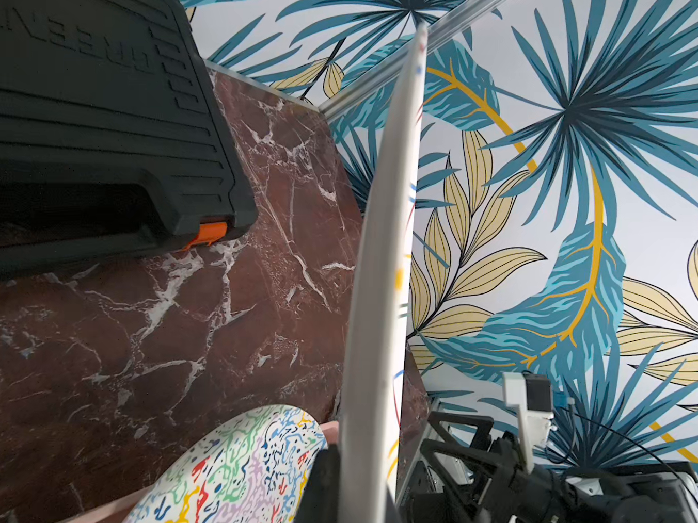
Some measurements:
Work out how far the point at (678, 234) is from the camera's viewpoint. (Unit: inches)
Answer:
24.8 in
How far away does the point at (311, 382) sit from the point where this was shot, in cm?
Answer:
49.9 cm
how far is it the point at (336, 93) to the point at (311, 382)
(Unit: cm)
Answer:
64.5 cm
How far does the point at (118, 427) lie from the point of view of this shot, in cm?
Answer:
27.9 cm
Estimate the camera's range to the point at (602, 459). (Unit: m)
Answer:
0.739 m
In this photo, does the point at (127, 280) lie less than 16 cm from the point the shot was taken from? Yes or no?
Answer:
no
